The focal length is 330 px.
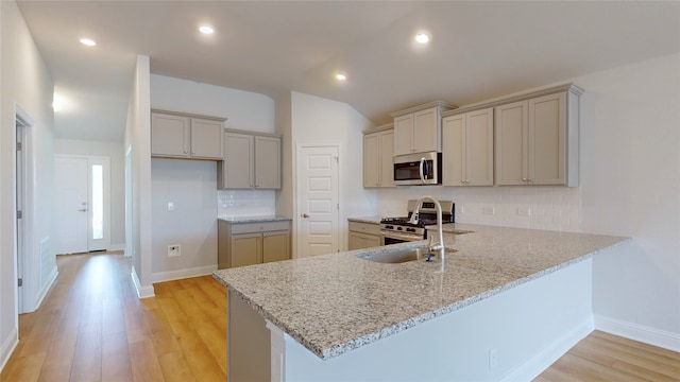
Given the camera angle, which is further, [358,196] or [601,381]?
[358,196]

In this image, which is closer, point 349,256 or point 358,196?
point 349,256

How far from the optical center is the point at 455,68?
11.6ft

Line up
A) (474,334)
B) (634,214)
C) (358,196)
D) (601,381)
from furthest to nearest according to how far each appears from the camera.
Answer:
1. (358,196)
2. (634,214)
3. (601,381)
4. (474,334)

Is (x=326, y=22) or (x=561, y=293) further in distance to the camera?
(x=326, y=22)

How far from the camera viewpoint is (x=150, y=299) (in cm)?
382

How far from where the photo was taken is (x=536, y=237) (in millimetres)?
2879

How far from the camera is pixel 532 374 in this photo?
223 cm

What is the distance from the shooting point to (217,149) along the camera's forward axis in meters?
4.66

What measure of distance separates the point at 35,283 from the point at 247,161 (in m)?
2.78

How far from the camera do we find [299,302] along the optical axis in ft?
3.87

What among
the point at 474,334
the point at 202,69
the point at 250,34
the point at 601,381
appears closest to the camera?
the point at 474,334

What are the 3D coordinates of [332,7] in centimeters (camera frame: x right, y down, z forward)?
(-7, -159, 286)

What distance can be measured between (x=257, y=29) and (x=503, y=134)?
107 inches

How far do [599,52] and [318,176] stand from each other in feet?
11.6

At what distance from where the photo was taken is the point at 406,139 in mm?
4375

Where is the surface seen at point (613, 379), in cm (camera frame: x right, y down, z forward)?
(187, 129, 226)

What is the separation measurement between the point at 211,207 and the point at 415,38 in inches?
143

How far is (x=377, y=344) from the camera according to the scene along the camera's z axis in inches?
54.1

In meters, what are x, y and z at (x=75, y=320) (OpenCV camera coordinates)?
(-2.58, 1.27, 3.23)

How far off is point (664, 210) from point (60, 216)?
368 inches

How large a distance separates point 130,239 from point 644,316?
7249 millimetres

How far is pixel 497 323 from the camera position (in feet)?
6.43
